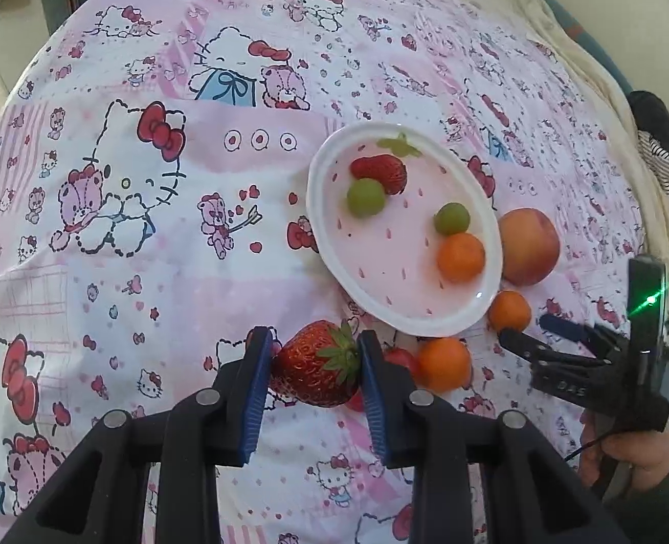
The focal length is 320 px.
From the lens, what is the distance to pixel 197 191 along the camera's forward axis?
0.210 metres

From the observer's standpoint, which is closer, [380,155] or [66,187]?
[66,187]

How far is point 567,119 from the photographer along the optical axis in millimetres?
503

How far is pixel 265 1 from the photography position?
281 mm

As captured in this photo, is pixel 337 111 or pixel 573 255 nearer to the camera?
pixel 337 111

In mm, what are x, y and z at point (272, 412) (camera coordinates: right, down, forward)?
(-38, 90, 184)

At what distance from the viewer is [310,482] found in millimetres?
170

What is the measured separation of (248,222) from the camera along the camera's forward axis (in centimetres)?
21.9

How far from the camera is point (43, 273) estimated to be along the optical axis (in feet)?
0.424

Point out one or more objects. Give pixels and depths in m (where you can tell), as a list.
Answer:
- apple (529, 247): 0.267 m
- Hello Kitty sheet (117, 237): 0.158 m
- strawberry (317, 364): 0.106 m
- white plate (321, 217): 0.227 m
- partly hidden tomato (401, 357)
- mandarin (461, 258): 0.251 m

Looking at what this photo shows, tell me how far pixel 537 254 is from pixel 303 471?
0.277 meters

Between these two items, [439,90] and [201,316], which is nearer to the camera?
[201,316]

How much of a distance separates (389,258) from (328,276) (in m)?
0.065

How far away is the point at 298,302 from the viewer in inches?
8.16

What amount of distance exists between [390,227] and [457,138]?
14.9 cm

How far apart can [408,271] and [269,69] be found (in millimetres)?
223

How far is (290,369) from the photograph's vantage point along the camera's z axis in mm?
108

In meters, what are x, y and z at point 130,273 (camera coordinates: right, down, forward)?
(-0.122, 0.002, 0.161)
